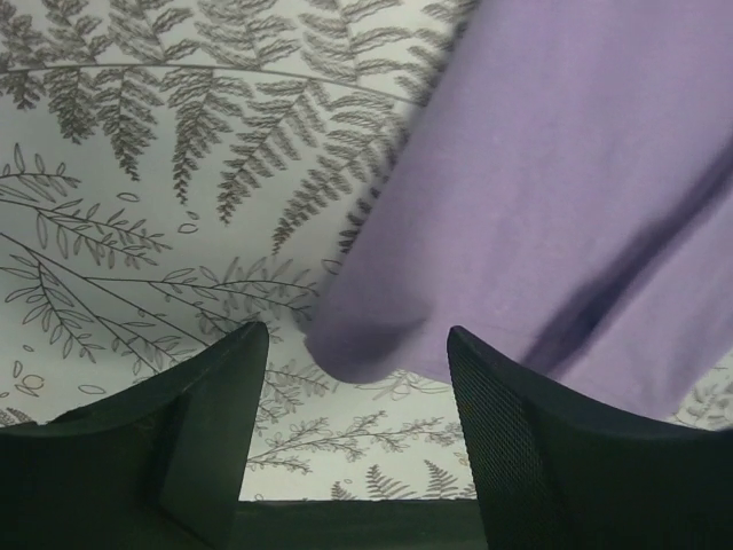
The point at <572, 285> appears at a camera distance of 18 cm.
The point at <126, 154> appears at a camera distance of 11 cm.
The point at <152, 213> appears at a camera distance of 12 cm.
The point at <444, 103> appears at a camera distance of 13 cm.
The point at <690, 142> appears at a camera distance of 16 cm.
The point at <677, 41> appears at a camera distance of 13 cm.
